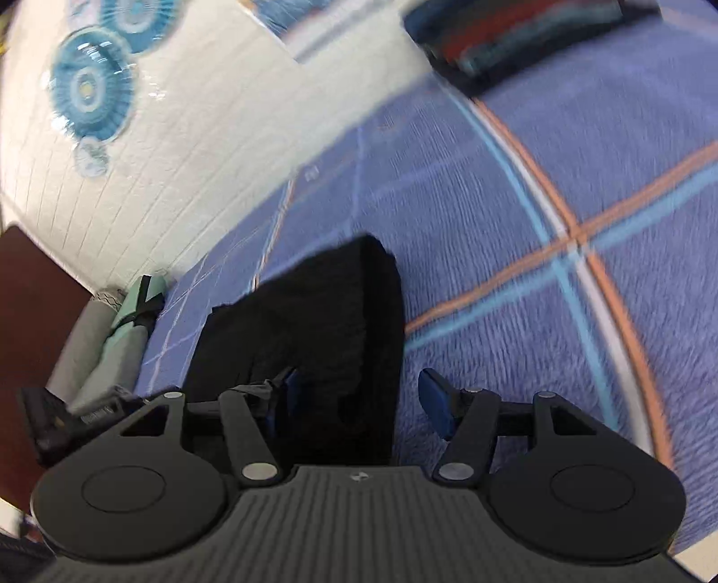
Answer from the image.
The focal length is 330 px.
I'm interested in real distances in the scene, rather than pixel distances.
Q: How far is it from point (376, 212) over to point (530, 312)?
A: Straight line: 18.7 centimetres.
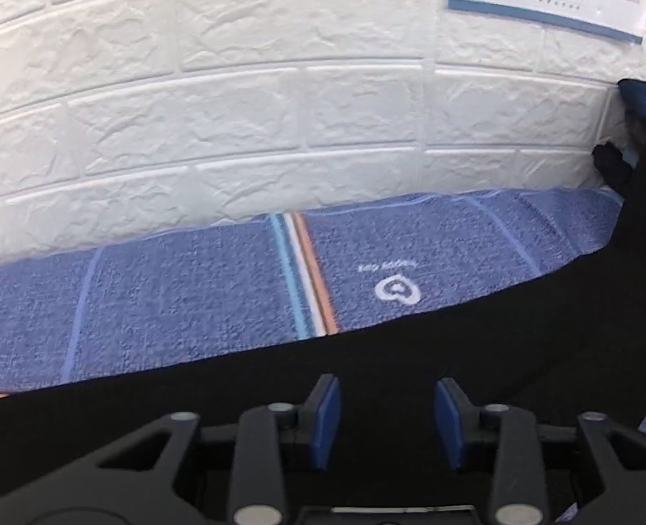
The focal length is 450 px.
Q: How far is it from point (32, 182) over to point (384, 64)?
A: Straight line: 32.3 centimetres.
